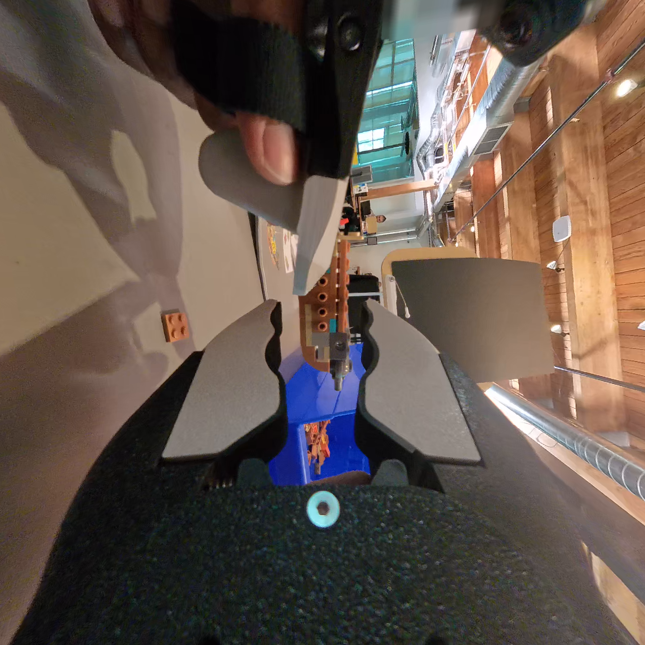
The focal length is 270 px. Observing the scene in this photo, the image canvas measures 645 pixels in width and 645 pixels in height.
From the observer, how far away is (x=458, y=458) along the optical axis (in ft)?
0.204

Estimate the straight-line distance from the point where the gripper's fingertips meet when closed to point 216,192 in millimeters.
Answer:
70

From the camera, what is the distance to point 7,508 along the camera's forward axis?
3.36 inches

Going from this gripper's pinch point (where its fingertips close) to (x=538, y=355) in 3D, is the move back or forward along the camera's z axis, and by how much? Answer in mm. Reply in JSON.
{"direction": "forward", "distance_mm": 517}

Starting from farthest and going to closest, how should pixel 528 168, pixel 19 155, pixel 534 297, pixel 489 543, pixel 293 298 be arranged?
1. pixel 528 168
2. pixel 534 297
3. pixel 293 298
4. pixel 19 155
5. pixel 489 543

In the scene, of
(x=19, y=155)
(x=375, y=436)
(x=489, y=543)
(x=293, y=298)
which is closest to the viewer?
(x=489, y=543)

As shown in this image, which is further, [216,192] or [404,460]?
[216,192]

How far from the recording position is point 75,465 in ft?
0.344

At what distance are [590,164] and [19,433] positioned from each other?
14.355 feet

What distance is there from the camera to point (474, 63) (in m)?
4.720

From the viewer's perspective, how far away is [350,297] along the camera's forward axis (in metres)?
2.869

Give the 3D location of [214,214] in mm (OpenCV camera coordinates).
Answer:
(-86, -86, 215)

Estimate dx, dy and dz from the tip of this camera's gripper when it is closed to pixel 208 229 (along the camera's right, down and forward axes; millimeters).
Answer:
(-86, -60, 60)

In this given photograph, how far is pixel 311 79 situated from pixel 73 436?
0.514ft

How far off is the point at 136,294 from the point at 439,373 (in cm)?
14.6

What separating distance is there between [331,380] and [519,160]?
17.096ft

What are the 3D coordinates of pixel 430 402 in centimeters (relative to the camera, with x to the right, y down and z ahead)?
(3.0, 2.2, 7.6)

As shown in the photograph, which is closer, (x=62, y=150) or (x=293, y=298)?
(x=62, y=150)

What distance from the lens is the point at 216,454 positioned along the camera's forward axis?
2.44 inches

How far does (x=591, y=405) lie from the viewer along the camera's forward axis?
2.973 m

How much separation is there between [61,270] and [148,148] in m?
0.093

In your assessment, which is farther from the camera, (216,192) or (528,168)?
(528,168)

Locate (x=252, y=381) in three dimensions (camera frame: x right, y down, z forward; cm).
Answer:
(-2.1, 1.8, 8.1)

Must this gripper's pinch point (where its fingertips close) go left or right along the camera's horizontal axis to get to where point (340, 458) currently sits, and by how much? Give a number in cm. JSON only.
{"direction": "right", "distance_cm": 3.2}

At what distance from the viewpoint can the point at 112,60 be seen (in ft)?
0.444

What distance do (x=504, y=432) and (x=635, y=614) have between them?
15.900 ft

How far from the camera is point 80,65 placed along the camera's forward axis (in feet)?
0.391
